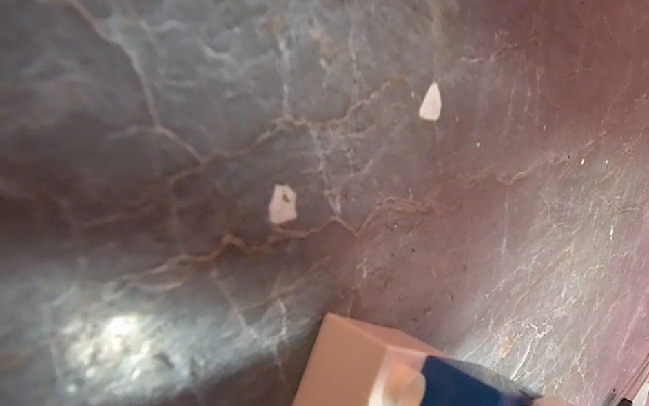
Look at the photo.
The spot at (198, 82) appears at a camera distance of 74 millimeters.
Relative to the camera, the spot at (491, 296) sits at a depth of 165 millimeters.
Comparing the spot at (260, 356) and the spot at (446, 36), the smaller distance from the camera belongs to the spot at (260, 356).
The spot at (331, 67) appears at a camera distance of 91 millimeters.
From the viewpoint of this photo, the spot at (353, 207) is 103 millimeters away.
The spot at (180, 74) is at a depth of 73 millimeters.
